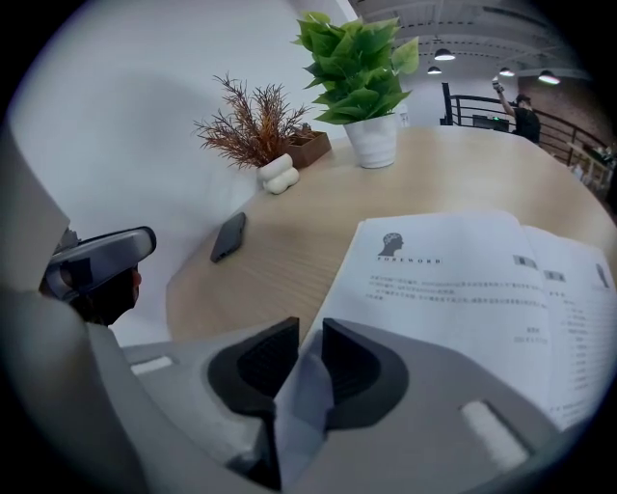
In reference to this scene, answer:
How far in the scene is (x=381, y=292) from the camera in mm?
108

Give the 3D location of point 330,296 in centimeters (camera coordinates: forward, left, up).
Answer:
(12.5, -1.8, -4.7)

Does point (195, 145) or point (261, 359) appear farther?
point (195, 145)

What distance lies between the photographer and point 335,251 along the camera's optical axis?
0.160 meters

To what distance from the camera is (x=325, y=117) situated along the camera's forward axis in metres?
0.236

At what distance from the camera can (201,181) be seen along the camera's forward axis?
0.356 metres

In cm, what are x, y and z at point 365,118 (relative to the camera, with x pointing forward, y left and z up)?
(18.9, -9.3, 21.3)

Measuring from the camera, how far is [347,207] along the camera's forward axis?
0.677 ft

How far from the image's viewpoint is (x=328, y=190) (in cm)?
26.9

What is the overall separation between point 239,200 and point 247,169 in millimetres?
117

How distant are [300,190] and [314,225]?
15.8 cm

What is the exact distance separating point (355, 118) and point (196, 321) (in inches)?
16.69

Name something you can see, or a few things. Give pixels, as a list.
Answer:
- printed spread (482, 281)

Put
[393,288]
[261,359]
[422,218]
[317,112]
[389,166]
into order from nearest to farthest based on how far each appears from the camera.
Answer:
1. [261,359]
2. [393,288]
3. [422,218]
4. [389,166]
5. [317,112]

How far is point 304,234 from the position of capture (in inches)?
8.03

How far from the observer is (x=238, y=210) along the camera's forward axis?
433 millimetres

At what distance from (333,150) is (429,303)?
1.987 feet

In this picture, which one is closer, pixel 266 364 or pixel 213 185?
pixel 266 364
